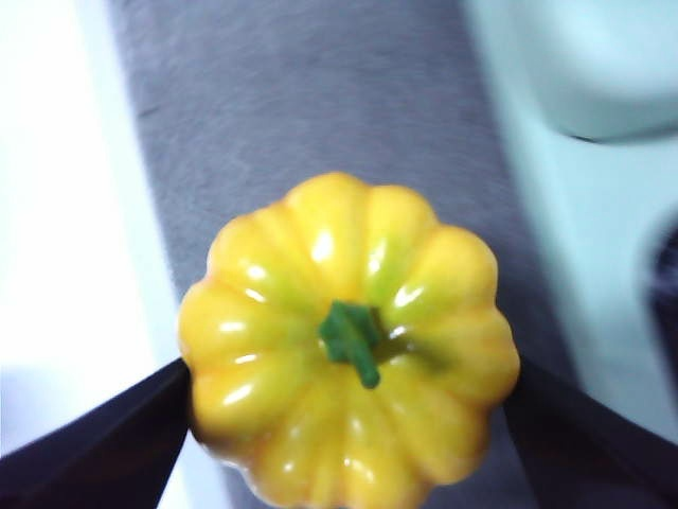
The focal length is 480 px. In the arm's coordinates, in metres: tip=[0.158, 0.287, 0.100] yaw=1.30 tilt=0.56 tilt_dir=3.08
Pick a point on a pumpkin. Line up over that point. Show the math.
Pumpkin: at (350, 339)
Spot straight below the gripper: (351, 367)
Error right in the image ≈ 0.004 m
Error up in the image ≈ 0.007 m
Image right, in the arm's axes = (cos(yaw), sin(yaw)) = (cos(1.30), sin(1.30)) = (0.267, 0.964)
Image up, in the arm's axes = (-sin(yaw), cos(yaw)) = (-0.964, 0.267)
Move = error right · image right + error up · image up = 0.004 · (0.267, 0.964) + 0.007 · (-0.964, 0.267) = (-0.006, 0.006) m
New position = tip + move = (0.158, 0.287) + (-0.006, 0.006) = (0.152, 0.293) m
Distance to move = √((-0.006)² + 0.006²) = 0.008 m
Lined up to begin with (within 0.02 m)? 0.008 < 0.02, so yes
